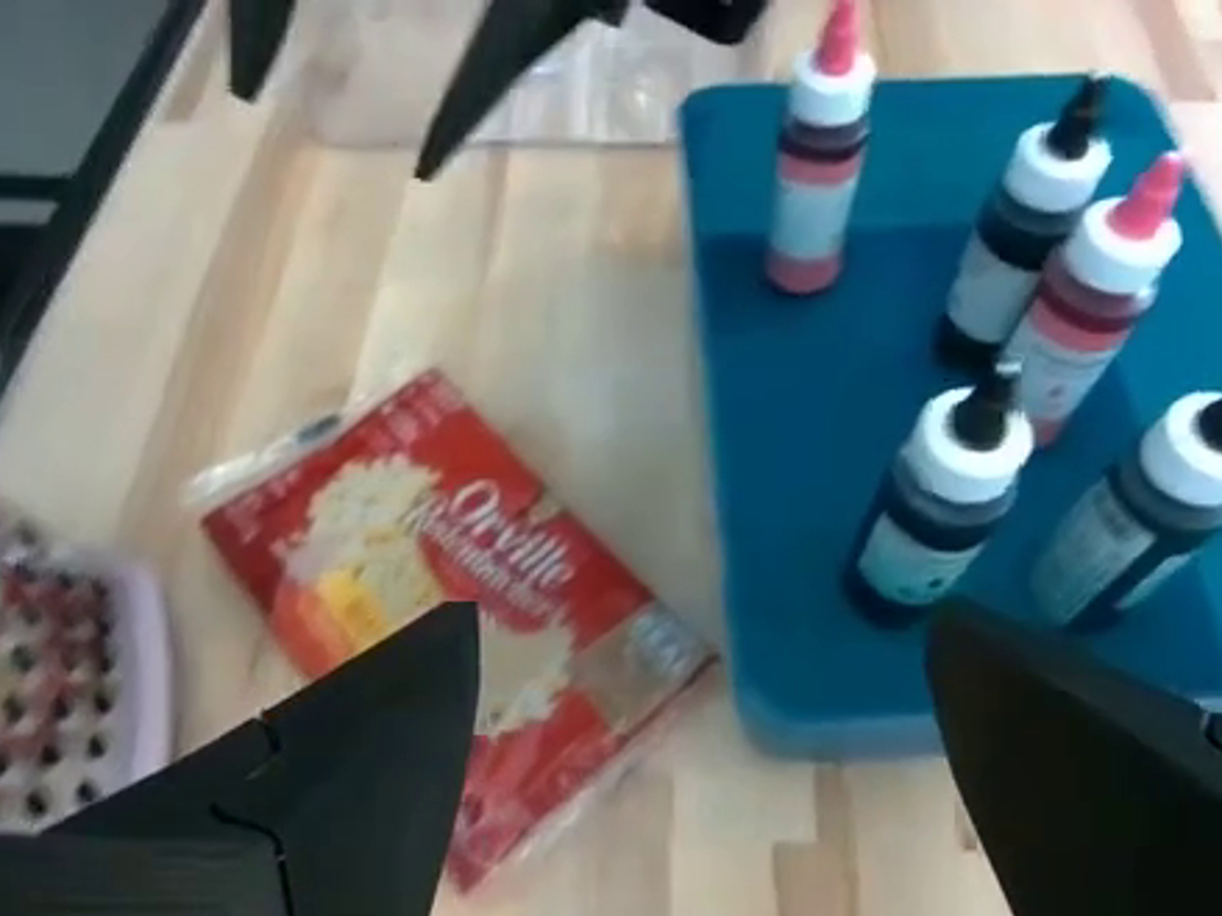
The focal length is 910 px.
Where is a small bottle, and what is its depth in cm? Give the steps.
Pixel: (1164, 499)
Endpoints: (1130, 455), (1211, 536)
Apparent size = √((1211 - 1130)² + (536 - 455)²) = 115 px
Actual size ≈ 2.9 cm
Distance from the camera = focal length · actual size / apparent size = 910 · 2.9 / 115 = 22.9 cm
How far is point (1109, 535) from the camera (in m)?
0.256
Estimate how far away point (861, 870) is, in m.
0.265
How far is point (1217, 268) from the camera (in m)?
0.305
